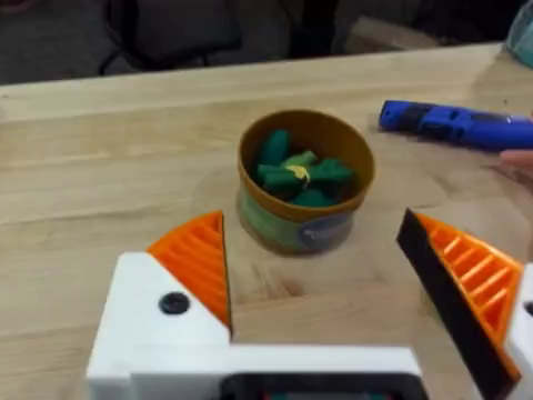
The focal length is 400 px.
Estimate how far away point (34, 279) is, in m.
0.483
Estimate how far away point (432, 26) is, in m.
1.863
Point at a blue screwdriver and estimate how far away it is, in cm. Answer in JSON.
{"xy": [494, 132], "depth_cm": 51.5}
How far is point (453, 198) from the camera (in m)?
0.557
